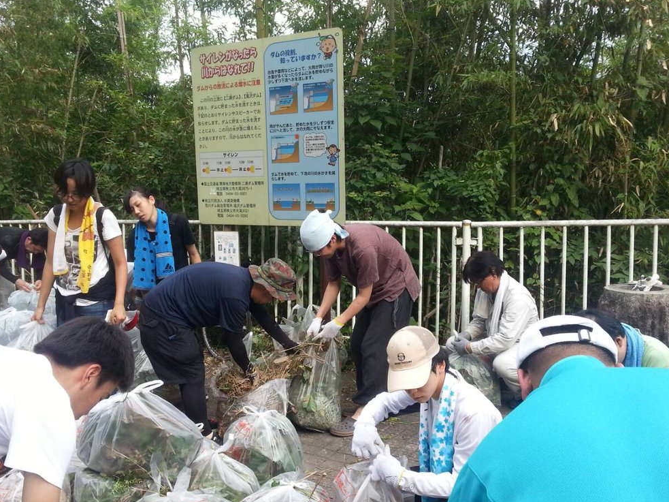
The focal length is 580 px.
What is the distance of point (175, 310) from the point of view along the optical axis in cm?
347

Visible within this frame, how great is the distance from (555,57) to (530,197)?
4.25ft

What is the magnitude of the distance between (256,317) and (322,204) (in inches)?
45.2

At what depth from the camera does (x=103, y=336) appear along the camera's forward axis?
1.75 m

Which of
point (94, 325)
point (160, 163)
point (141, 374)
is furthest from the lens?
point (160, 163)

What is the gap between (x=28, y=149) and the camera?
742 cm

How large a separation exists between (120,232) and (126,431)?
59.4 inches

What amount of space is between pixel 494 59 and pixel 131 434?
487cm

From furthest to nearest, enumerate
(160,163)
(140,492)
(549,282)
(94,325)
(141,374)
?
(160,163), (549,282), (141,374), (140,492), (94,325)

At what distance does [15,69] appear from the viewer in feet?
23.8

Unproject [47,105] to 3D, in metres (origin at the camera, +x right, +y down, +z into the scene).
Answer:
(-3.75, -1.89, 7.65)

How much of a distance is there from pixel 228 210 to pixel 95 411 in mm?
2487

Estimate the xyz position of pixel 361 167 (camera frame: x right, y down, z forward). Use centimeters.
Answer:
(25, -79, 548)

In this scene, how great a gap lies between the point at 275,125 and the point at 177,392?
7.10 ft

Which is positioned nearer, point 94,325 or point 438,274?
point 94,325

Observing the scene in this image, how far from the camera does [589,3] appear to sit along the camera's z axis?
195 inches

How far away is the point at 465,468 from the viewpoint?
99cm

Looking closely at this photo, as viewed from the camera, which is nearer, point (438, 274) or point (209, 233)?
point (438, 274)

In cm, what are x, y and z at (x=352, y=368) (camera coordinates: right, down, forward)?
(16, 104, 510)

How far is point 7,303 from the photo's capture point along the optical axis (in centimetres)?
528

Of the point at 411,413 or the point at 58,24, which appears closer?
the point at 411,413

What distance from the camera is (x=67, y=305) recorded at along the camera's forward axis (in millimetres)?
3862

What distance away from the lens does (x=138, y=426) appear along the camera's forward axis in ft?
8.65
